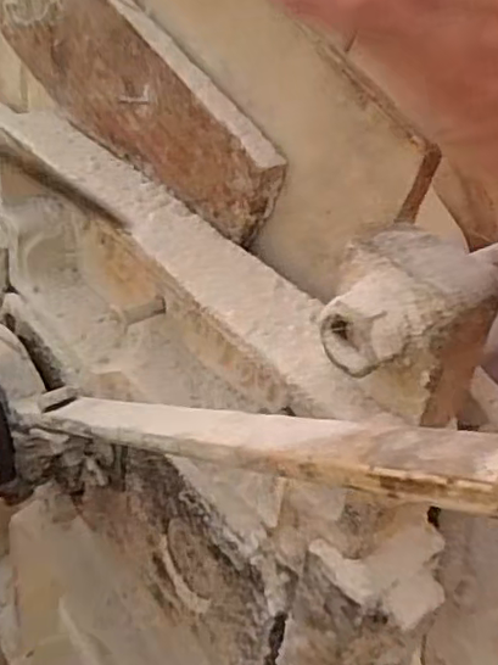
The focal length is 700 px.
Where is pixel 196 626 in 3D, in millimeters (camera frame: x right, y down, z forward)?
(-22, 118, 311)

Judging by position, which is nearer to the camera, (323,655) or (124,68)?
(323,655)

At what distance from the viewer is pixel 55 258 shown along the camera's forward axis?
382 mm

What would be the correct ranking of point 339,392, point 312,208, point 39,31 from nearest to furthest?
point 339,392, point 312,208, point 39,31

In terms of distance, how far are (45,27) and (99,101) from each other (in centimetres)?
5.6

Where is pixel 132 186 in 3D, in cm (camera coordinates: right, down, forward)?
(-5.2, -6.4, 30.1)

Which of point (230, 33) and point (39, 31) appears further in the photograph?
point (39, 31)

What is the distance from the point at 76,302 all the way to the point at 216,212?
0.121 meters

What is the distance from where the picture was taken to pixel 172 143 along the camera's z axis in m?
0.290

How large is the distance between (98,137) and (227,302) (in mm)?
142

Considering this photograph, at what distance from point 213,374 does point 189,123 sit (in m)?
0.106

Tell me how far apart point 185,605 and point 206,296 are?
0.468ft

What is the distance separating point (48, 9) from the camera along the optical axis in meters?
0.328

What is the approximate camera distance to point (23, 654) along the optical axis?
62.1 cm

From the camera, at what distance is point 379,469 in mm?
142

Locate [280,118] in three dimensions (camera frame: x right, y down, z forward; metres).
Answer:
(0.012, -0.081, 0.259)

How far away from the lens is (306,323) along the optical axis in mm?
237

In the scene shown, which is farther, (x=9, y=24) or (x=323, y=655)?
(x=9, y=24)

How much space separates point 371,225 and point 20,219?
207 mm

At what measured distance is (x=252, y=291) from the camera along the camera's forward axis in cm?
25.0

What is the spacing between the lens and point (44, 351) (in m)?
0.360

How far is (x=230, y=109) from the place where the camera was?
266 millimetres

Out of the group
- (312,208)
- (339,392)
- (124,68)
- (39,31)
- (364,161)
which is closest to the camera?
(339,392)
